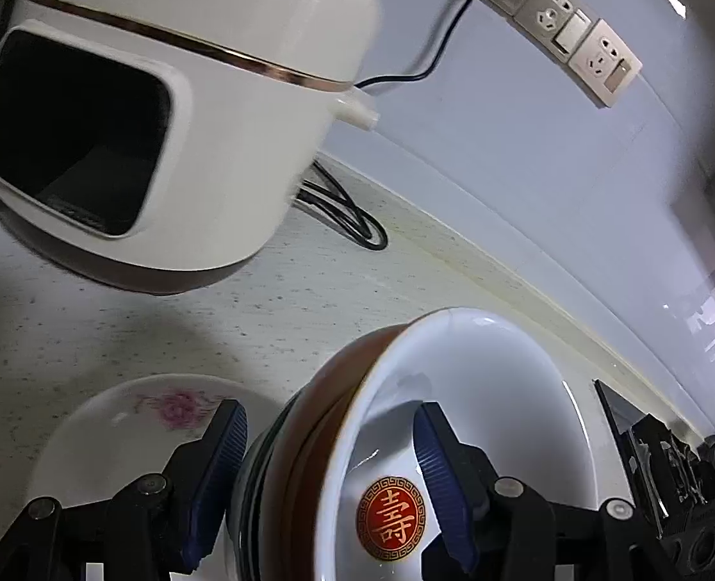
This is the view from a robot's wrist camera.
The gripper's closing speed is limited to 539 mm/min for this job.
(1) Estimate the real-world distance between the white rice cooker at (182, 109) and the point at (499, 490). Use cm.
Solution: 16.3
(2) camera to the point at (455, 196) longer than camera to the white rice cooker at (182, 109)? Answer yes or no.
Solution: yes
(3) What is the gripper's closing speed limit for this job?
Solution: 539 mm/min
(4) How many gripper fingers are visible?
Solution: Two fingers
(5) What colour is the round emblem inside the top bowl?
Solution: Red and gold
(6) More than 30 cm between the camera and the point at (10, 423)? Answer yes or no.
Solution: no
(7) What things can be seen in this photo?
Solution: A cream kitchen appliance, a stack of bowls, a plate with a flower design, a black cable, wall sockets, part of a black object at the right and the gripper's fingers are in view.
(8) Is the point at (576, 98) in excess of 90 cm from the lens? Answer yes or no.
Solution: no
